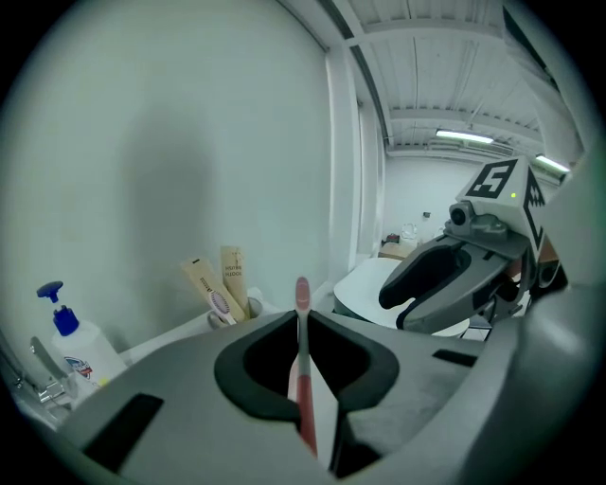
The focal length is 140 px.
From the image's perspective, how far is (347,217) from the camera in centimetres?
97.9

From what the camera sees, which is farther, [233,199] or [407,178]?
[407,178]

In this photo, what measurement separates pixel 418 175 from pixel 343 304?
4020 mm

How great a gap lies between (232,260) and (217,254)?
0.550ft

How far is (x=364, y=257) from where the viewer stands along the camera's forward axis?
1766 millimetres

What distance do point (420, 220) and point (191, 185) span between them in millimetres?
4264

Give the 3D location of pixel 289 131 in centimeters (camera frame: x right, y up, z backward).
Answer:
(-6.0, 50.0, -54.7)

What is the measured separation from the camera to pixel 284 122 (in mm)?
514

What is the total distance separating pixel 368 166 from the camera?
1648mm

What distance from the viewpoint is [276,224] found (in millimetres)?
571

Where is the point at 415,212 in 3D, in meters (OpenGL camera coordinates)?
(2.849, 0.757, -3.045)

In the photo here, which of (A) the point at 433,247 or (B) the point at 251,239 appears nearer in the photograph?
(A) the point at 433,247

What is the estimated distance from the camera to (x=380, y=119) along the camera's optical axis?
1925 mm

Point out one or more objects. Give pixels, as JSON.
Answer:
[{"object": "ribbed ceiling", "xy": [445, 57]}, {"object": "lit strip light", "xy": [472, 137]}]

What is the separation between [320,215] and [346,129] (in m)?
0.654

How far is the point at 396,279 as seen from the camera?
130mm

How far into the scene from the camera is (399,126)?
2.057m

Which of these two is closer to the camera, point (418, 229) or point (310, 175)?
point (310, 175)
